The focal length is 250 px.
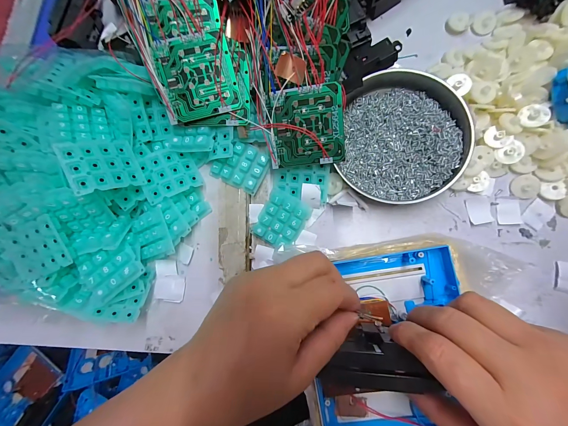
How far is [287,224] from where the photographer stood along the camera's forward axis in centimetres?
27.0

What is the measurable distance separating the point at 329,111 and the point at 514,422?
237mm

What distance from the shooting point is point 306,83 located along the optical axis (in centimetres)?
23.1

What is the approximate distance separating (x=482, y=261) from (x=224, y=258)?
10.02 inches

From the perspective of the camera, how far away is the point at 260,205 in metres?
0.28

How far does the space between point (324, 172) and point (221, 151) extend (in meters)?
0.11

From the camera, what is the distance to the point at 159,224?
249 mm

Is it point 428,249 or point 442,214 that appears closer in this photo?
point 428,249

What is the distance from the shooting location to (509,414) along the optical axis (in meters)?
0.12

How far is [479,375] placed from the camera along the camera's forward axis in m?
0.13

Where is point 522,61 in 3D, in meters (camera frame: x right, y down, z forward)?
(0.239, -0.151, 0.248)

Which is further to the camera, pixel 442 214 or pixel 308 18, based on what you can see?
pixel 442 214

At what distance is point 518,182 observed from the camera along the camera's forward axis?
24.7 centimetres

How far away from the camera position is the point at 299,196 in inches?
10.48

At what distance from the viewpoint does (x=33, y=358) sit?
0.56m

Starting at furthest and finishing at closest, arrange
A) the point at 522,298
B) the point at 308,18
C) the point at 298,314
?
the point at 522,298
the point at 308,18
the point at 298,314

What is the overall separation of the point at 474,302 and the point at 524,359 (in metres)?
0.04

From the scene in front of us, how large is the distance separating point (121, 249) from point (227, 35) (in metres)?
0.24

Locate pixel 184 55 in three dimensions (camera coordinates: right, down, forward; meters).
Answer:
(-0.094, -0.149, 0.236)

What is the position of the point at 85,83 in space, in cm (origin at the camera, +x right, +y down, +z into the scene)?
(-20.2, -13.2, 25.2)

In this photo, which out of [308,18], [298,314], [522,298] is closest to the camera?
[298,314]

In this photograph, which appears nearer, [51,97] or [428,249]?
[428,249]

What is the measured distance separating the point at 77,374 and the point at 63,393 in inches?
1.37
